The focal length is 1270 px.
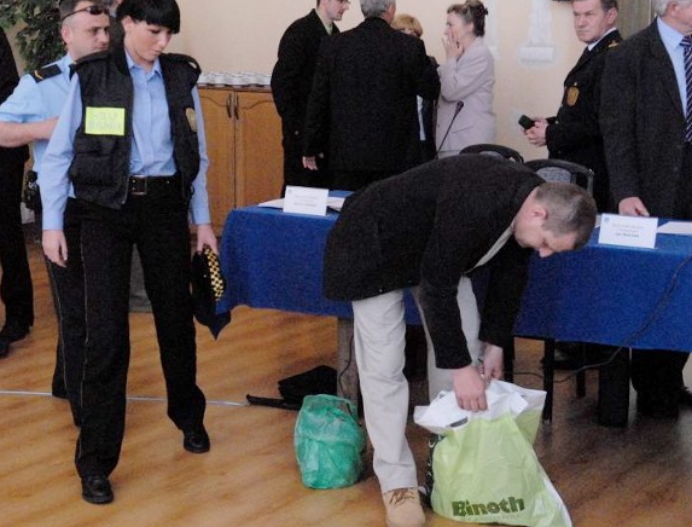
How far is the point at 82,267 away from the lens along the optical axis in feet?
12.7

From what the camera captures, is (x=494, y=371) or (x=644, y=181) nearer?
(x=494, y=371)

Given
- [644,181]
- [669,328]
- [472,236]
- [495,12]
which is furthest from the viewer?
[495,12]

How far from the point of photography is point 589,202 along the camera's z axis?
3.12 m

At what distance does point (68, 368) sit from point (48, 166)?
92 cm

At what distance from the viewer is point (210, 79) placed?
7.87m

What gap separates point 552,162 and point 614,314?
93cm

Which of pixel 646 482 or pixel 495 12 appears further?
pixel 495 12

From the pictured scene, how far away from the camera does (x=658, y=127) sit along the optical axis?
14.5ft

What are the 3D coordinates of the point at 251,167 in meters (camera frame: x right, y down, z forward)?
(-0.57, -0.58, 7.74)

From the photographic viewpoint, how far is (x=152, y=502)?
3726mm

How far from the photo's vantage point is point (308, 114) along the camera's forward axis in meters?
5.90

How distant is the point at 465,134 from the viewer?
247 inches

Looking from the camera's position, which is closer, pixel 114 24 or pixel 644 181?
pixel 114 24

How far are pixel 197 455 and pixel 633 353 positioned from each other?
1.64 metres

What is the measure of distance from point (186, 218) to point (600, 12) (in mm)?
2035

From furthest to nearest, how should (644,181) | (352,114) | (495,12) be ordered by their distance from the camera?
(495,12)
(352,114)
(644,181)

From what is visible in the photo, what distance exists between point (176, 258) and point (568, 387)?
1.88 meters

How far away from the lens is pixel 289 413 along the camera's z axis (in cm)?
460

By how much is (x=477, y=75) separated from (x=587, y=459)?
253 cm

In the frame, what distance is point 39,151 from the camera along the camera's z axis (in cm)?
435

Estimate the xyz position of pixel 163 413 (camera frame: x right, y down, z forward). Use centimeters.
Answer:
(-66, 54, 458)

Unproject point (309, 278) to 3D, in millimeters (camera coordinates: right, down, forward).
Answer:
(-121, 50, 4229)
